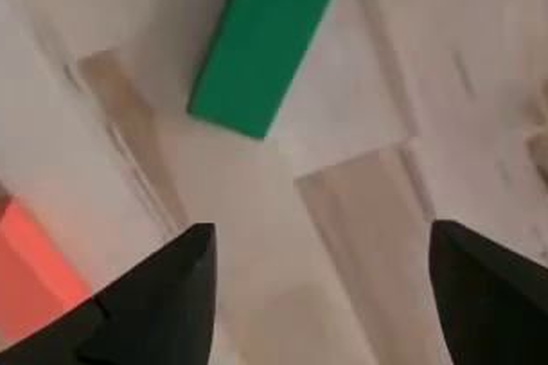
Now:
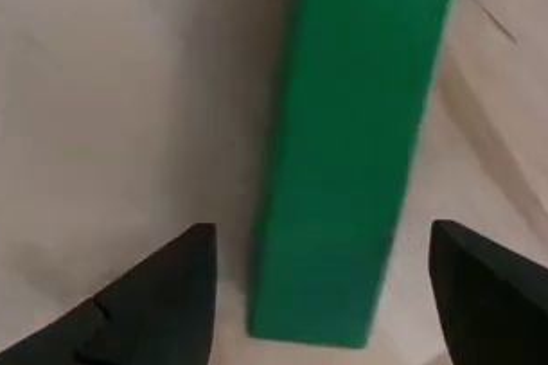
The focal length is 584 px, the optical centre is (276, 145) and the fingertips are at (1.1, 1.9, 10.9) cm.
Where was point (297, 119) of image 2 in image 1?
out of view
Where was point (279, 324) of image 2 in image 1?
[209, 109]
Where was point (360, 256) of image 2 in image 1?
[274, 72]
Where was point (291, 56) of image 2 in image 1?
out of view
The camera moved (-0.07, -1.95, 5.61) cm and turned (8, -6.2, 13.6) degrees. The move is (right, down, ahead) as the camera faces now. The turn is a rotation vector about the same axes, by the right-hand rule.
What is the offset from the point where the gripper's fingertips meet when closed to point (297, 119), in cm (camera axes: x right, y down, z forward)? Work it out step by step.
Match in image 1: out of view, so can't triangulate
Depth ~ 10.5 cm
Right of the camera = (x - centre x) * depth / focal length = (297 - 276) * 10.5 / 584 = 0.4 cm
Down from the camera = (y - centre y) * depth / focal length = (119 - 145) * 10.5 / 584 = -0.5 cm
From the fingertips = (right, down, depth) - fingertips = (0.4, -0.5, 10.5) - (1.1, 1.9, 10.9) = (-0.7, -2.4, -0.4) cm
If I closed now, would that point be between the fingertips? no
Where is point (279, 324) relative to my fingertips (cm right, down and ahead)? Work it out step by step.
Match in image 1: (209, 109)
Lens distortion: small
With the camera's turn undone = (209, 109) rotated by (-8, 6.2, -13.6) degrees = (275, 199)
Shift in y = 199 - 324 = -125 px
Pixels from centre = 199 - 145 = 54 px
Depth = (focal length * move down - pixels from centre * move ahead) / shift = (584 * (-1.95) - 54 * 5.61) / (-125) = (-1138.8 - 302.94) / (-125) = -1441.74 / (-125) = 11.5 cm
Right of the camera = (x - centre x) * depth / focal length = (279 - 276) * 11.5 / 584 = 0.1 cm
Down from the camera = (y - centre y) * depth / focal length = (324 - 145) * 11.5 / 584 = 3.5 cm
From the fingertips = (right, down, depth) - fingertips = (0.1, 3.5, 11.5) - (1.1, 1.9, 10.9) = (-1.0, 1.6, 0.6) cm
If I closed now, would that point be between the fingertips? maybe
